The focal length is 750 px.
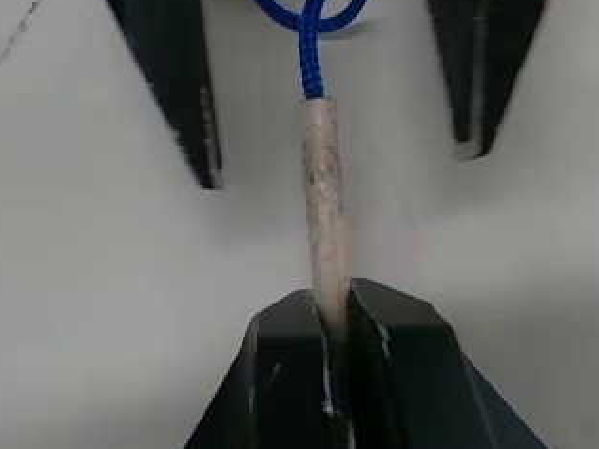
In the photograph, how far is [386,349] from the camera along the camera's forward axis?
7.5cm

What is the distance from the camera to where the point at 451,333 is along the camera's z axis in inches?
3.04

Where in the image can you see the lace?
[322,193]

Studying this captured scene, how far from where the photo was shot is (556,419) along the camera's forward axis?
0.347 ft

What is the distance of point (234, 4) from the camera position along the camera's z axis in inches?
4.96

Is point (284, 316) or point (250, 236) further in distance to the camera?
point (250, 236)

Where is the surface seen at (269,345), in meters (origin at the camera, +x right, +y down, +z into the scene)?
(-0.003, 0.012, 0.075)

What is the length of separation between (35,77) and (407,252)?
6.8 centimetres

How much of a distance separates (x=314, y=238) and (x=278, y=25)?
0.128ft

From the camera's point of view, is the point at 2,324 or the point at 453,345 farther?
the point at 2,324

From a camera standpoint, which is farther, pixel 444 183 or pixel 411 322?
pixel 444 183

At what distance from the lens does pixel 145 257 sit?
114 millimetres

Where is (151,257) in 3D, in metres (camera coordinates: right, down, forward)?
(-0.023, 0.005, 0.114)

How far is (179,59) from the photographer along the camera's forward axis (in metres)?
0.086

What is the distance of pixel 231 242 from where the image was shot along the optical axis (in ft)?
0.372

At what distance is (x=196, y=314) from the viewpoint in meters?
0.111

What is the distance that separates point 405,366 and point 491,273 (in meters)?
0.043

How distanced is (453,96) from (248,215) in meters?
0.036
